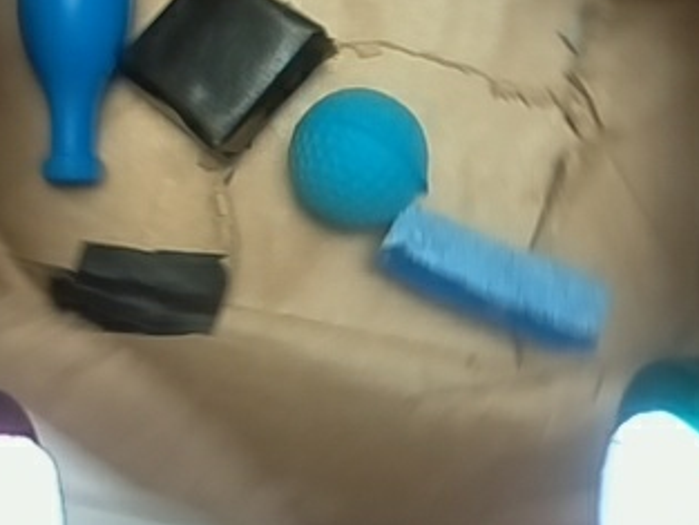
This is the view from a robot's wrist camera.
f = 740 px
Q1. If a laser pointer's dot moved from the blue sponge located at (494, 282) to the round teal ball on a screen displaying this picture, would it travel right or left?
A1. left

Q2. Seen from the camera, does reaching the round teal ball from its left put the hand between the blue sponge and the round teal ball?
A2. no

